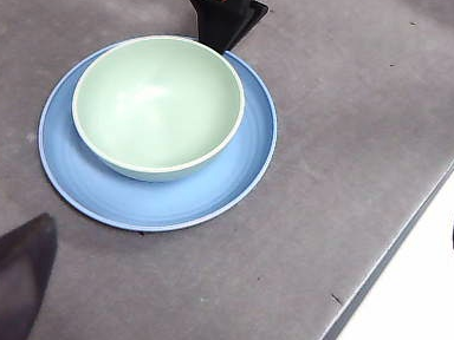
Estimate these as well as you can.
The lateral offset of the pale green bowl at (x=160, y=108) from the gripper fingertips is 9 cm to the left.
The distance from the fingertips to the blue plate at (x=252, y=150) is 35 cm.
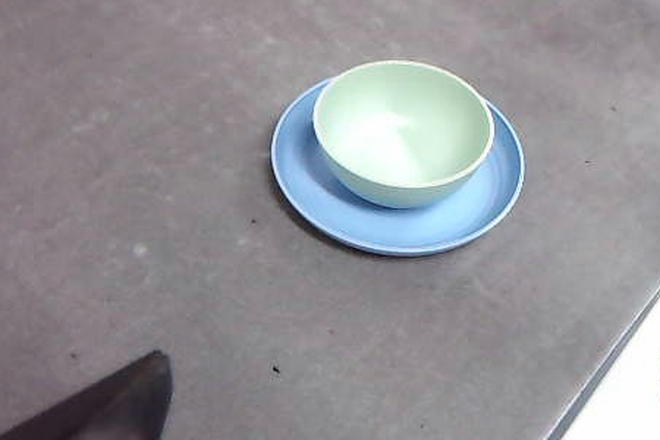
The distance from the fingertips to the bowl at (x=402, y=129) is 45 cm.
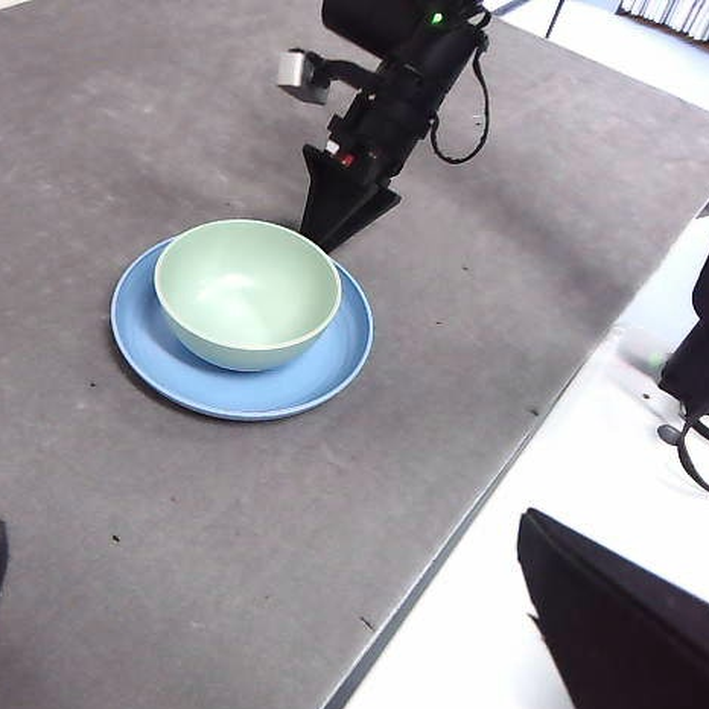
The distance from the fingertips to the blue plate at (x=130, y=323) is 42 cm.
